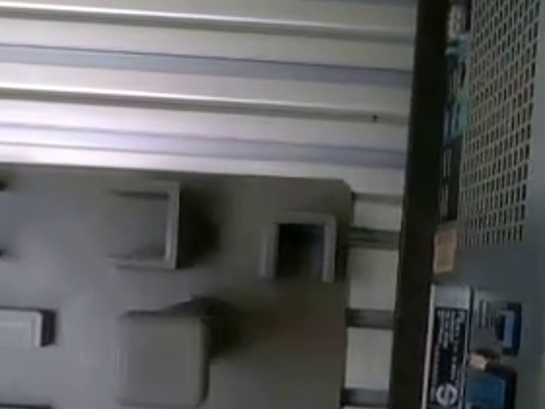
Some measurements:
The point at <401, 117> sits 38 centimetres from the camera.
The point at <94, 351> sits 37 centimetres from the camera.
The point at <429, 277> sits 36 centimetres from the camera.
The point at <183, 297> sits 37 centimetres from the camera.
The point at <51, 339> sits 37 centimetres from the camera.
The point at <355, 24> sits 39 centimetres from the camera.
